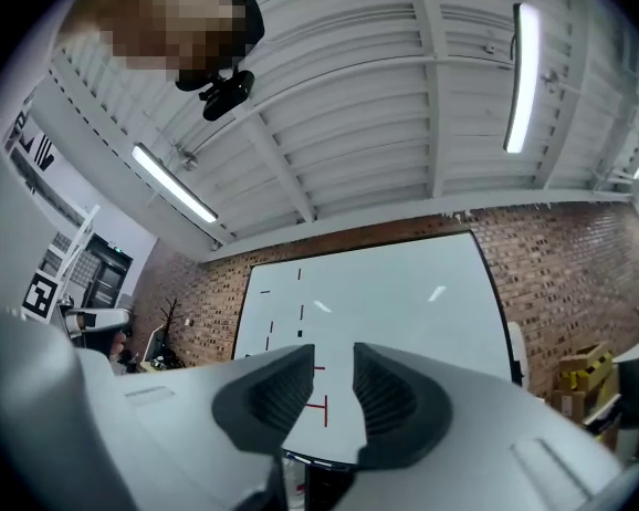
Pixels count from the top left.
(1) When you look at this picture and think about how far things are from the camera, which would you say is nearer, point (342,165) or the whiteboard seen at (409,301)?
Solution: I'd say the whiteboard seen at (409,301).
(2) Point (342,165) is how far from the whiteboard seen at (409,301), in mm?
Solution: It comes to 1568 mm.
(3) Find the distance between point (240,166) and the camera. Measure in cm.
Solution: It's about 169.7 cm away.
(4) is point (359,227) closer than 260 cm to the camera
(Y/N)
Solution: Y
